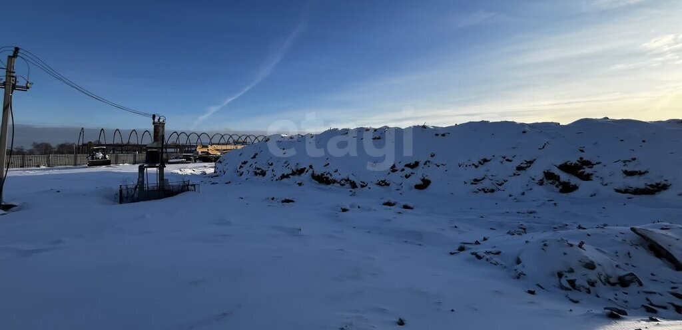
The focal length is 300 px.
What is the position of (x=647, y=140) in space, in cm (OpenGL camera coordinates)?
(1434, 117, -1391)

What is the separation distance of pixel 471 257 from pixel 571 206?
7682mm

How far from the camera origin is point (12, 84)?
1153 cm

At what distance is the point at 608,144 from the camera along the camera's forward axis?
14.4m

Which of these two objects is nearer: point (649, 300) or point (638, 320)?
point (638, 320)

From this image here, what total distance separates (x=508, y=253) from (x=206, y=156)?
161 ft

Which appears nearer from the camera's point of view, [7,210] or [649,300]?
[649,300]

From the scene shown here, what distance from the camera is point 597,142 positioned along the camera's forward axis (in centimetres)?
1481

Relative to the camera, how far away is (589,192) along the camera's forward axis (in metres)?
12.3

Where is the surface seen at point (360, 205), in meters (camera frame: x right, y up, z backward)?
(0.81, -1.67, -12.30)

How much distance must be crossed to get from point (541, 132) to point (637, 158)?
4662 millimetres

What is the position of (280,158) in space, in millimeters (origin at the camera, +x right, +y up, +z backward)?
(-4830, 554, -23578)

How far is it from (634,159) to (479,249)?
11.7 meters

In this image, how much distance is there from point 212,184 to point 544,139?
2019 cm

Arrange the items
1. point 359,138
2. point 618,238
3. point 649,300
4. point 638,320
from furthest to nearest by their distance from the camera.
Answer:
1. point 359,138
2. point 618,238
3. point 649,300
4. point 638,320

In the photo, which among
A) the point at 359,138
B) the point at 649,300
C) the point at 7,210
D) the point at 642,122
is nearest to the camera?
the point at 649,300

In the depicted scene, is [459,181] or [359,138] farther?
[359,138]

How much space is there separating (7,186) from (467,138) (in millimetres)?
26279

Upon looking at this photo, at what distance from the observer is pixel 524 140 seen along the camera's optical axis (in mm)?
16547

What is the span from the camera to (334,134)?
78.6 ft

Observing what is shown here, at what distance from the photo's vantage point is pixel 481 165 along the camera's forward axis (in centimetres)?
1575

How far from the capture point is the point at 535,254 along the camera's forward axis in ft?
18.4

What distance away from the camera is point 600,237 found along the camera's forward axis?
6.05m
